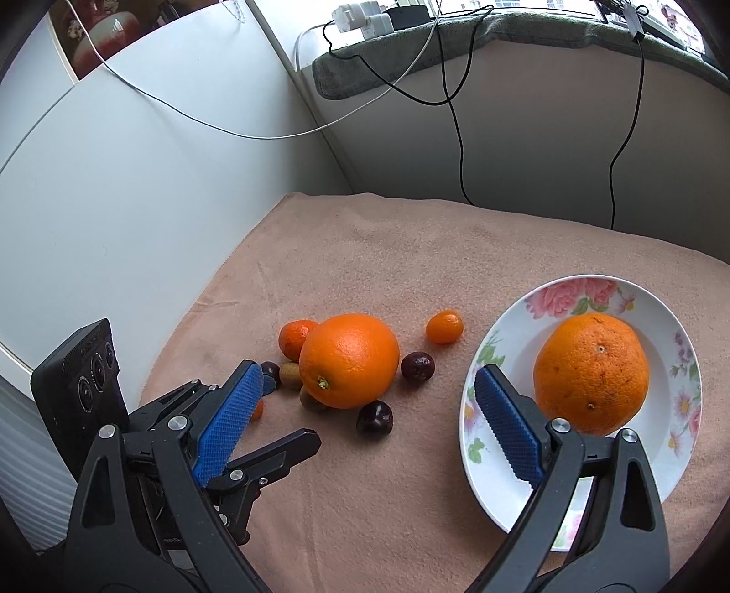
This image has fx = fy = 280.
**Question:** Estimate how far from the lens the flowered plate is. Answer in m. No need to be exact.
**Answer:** 0.16

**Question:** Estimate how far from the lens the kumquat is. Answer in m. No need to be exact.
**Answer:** 0.19

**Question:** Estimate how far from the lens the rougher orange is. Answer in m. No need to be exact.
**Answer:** 0.10

